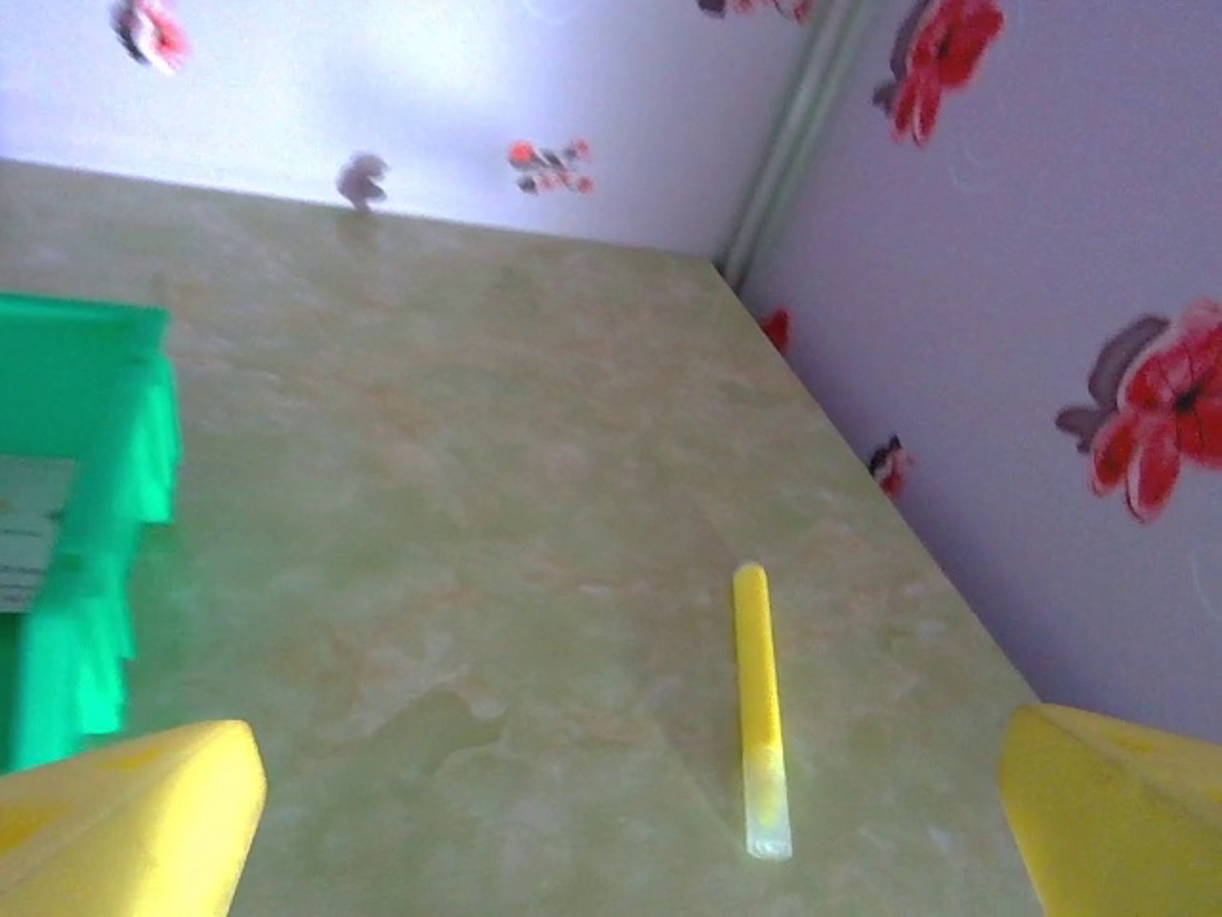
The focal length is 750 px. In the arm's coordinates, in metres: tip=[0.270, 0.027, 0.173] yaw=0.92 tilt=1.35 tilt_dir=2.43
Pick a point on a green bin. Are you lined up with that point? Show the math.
Green bin: pixel (86, 478)
Spot straight below the gripper: below the image
Error right in the image ≈ -0.137 m
Error up in the image ≈ 0.111 m
Image right, in the arm's axes = (cos(yaw), sin(yaw)) = (cos(0.92), sin(0.92)) = (0.606, 0.796)
Image up, in the arm's axes = (-sin(yaw), cos(yaw)) = (-0.796, 0.606)
Move = error right * image right + error up * image up = -0.137 * (0.606, 0.796) + 0.111 * (-0.796, 0.606) = (-0.171, -0.042) m
Goal = tip + move = (0.270, 0.027) + (-0.171, -0.042) = (0.099, -0.015) m
Length of the move = sqrt((-0.171)^2 + (-0.042)^2) = 0.176 m
Lined up (within 0.02 m)? 0.176 >= 0.02, so no
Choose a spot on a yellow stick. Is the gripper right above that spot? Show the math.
Yellow stick: pixel (760, 707)
Spot straight below the gripper: below the image
Error right in the image ≈ 0.094 m
Error up in the image ≈ 0.121 m
Image right, in the arm's axes = (cos(yaw), sin(yaw)) = (cos(0.92), sin(0.92)) = (0.606, 0.796)
Image up, in the arm's axes = (-sin(yaw), cos(yaw)) = (-0.796, 0.606)
Move = error right * image right + error up * image up = 0.094 * (0.606, 0.796) + 0.121 * (-0.796, 0.606) = (-0.039, 0.148) m
Goal = tip + move = (0.270, 0.027) + (-0.039, 0.148) = (0.231, 0.175) m
Length of the move = sqrt((-0.039)^2 + 0.148^2) = 0.153 m
Lined up (within 0.02 m)? 0.153 >= 0.02, so no
